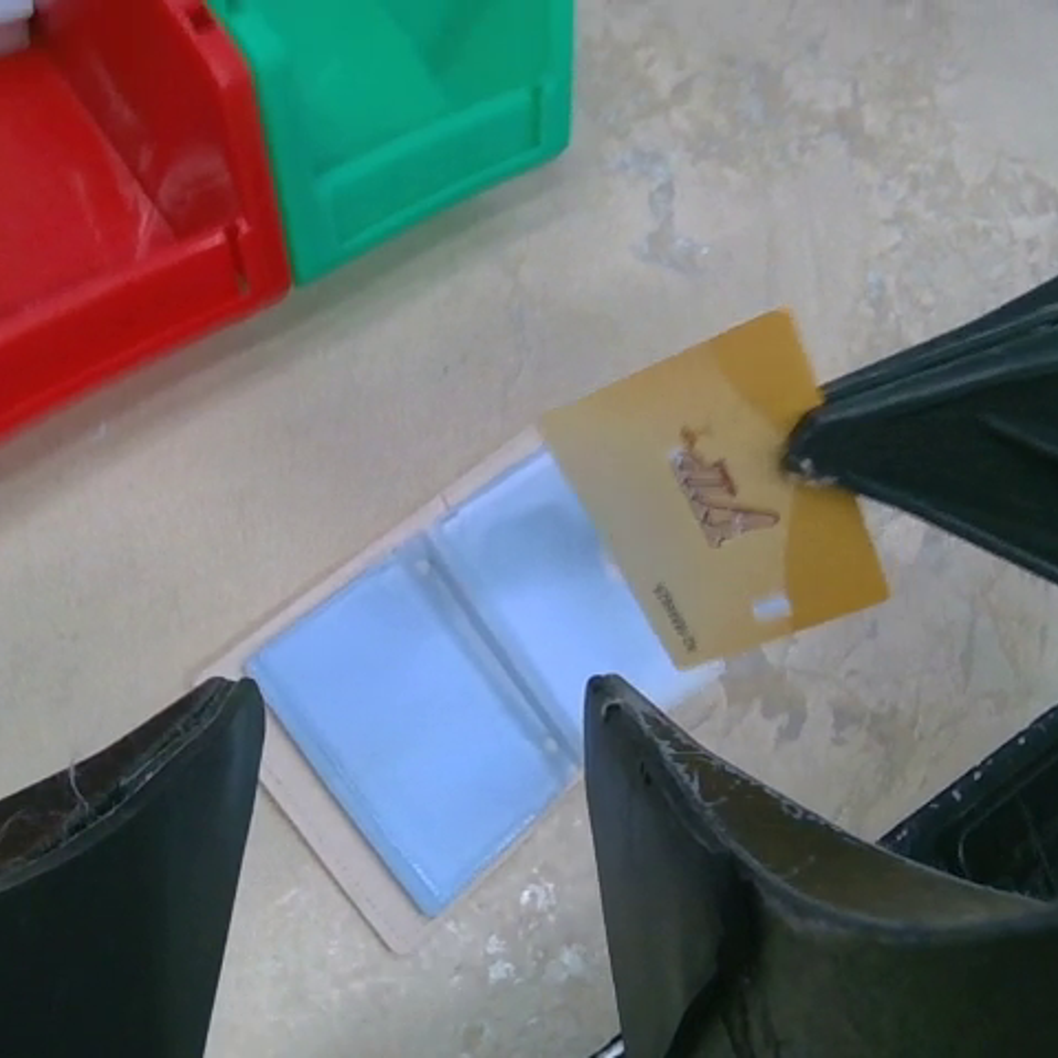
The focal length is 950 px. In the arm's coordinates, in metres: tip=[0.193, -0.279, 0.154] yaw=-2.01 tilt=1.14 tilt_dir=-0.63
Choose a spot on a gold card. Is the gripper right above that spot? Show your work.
Gold card: at (743, 549)
Going straight down, the gripper lands at: (246, 744)
Gap right in the picture ≈ 0.083 m
Gap up in the picture ≈ 0.039 m
Picture right, in the arm's axes = (cos(yaw), sin(yaw)) = (cos(-2.01), sin(-2.01)) = (-0.425, -0.905)
Picture up, in the arm's axes = (-sin(yaw), cos(yaw)) = (0.905, -0.425)
Move = gap right × picture right + gap up × picture up = 0.083 × (-0.425, -0.905) + 0.039 × (0.905, -0.425) = (0.000, -0.092) m
New position = tip + move = (0.193, -0.279) + (0.000, -0.092) = (0.193, -0.371) m
Length of the move = √(0.000² + (-0.092)²) = 0.092 m
Lined up (within 0.02 m)? 0.092 ≥ 0.02, so no
